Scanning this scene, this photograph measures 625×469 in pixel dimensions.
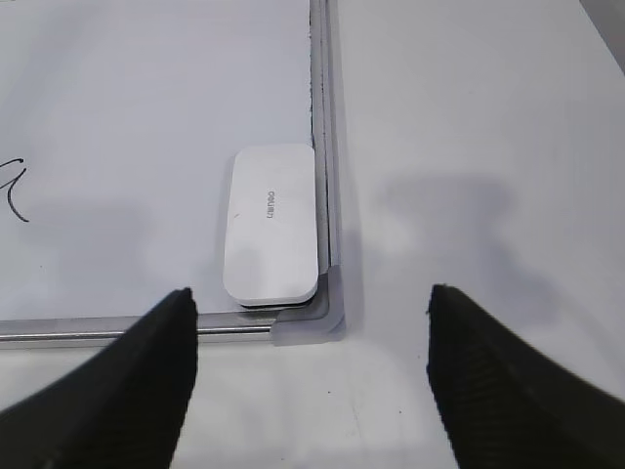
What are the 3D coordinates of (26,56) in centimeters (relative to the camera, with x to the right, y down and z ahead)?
(-30.5, -17.0, 51.1)

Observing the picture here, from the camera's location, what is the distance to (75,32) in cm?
53.1

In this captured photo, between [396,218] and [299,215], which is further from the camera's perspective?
[396,218]

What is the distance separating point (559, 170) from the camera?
0.39m

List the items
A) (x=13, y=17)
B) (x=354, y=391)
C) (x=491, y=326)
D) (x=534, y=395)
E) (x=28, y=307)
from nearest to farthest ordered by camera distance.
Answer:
(x=534, y=395), (x=491, y=326), (x=354, y=391), (x=28, y=307), (x=13, y=17)

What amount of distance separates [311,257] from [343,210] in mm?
80

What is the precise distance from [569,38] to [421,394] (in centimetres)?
39.0

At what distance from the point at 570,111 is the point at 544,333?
0.21 metres

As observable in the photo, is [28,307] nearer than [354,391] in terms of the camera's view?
No

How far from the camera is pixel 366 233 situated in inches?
14.27

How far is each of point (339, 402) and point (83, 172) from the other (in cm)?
28.3

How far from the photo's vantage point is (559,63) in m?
0.46

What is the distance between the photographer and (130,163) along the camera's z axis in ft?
1.34

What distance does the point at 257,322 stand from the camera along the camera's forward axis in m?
0.31

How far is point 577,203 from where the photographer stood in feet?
1.20

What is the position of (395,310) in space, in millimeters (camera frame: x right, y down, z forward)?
(55, 63, 325)

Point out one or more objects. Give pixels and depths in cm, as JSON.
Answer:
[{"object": "eraser", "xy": [271, 223], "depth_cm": 32.1}, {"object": "blackboard", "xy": [146, 116], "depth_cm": 44.4}]

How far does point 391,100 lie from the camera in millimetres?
445
